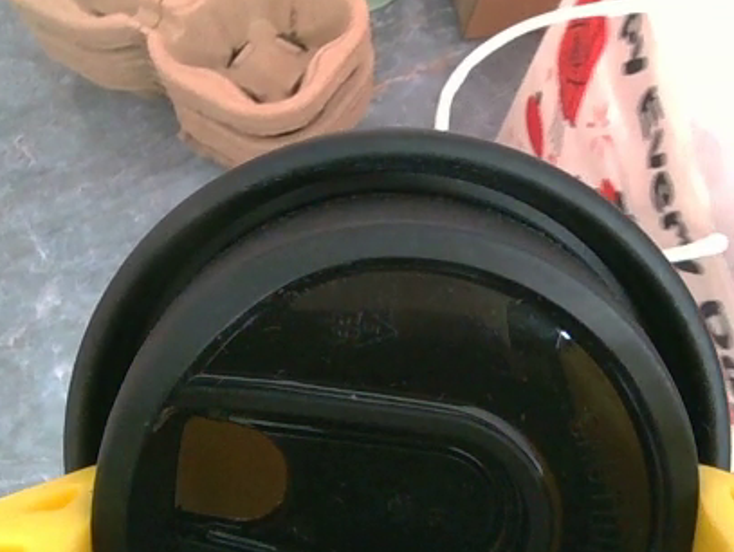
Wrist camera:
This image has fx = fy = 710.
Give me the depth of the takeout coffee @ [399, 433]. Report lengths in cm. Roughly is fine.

8 centimeters

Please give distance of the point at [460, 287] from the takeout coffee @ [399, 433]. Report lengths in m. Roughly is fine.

0.02 meters

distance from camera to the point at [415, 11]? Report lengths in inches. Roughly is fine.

20 inches

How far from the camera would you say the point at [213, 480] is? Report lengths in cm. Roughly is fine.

8 centimeters

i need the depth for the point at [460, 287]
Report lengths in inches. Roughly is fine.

3 inches

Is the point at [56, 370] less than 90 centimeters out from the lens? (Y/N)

Y

